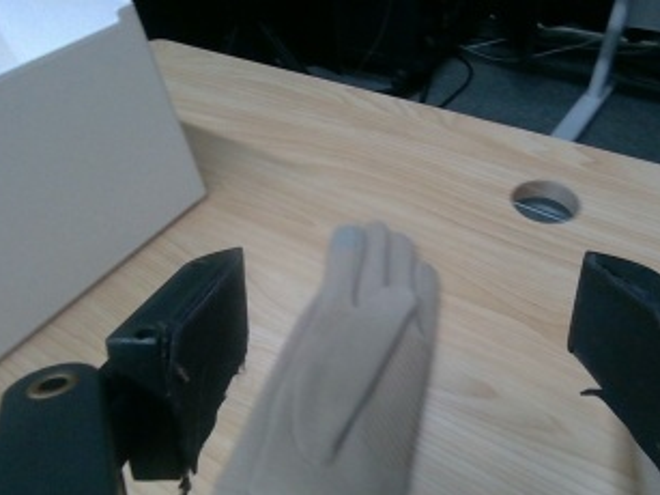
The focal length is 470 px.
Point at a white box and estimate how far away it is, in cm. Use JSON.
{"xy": [50, 166], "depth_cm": 26.7}
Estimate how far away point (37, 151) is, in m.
0.26
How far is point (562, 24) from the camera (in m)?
1.74
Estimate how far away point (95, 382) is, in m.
0.06
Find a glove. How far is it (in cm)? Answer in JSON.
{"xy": [323, 453], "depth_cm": 23.6}
